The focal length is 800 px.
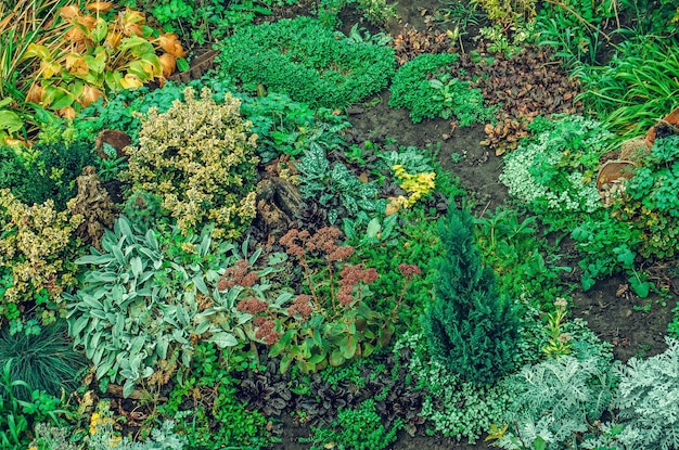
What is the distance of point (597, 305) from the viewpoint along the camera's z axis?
22.0ft

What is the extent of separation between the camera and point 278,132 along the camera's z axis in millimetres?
7879

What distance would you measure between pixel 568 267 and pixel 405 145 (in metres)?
2.22

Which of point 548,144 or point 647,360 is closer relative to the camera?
point 647,360

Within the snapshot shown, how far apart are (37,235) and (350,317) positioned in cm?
272

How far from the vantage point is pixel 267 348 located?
6.61 meters

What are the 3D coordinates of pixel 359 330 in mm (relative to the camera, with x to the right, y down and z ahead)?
(162, 852, 6438)

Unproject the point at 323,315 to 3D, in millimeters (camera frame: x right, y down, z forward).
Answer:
(-127, 728, 6430)

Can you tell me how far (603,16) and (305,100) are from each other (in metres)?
3.42

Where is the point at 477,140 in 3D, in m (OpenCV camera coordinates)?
(1.42, -0.87, 8.19)

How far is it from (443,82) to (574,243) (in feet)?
7.99

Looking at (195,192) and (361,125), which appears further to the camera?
(361,125)

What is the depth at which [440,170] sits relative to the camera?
26.0 feet

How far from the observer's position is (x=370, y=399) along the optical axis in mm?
6195

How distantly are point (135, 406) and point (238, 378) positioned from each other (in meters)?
0.86

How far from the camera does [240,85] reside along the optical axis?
8.91m

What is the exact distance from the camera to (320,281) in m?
6.95

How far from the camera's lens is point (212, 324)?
6586mm

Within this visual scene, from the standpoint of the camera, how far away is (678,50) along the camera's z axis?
786 cm

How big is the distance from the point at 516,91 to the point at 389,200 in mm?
1994

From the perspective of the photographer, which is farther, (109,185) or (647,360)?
(109,185)
